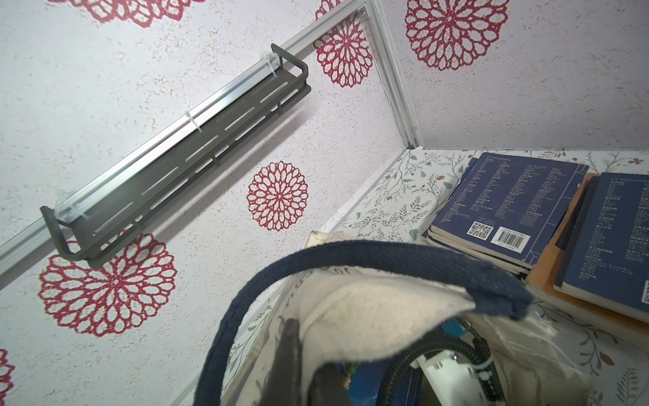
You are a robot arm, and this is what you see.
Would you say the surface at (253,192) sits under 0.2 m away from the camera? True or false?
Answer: False
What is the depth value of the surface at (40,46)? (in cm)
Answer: 33.3 cm
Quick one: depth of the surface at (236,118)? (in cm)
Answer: 44.2 cm
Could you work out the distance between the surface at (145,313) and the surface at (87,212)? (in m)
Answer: 0.230 m
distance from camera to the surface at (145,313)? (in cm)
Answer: 48.1 cm
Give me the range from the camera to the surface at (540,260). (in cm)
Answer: 28.7 cm
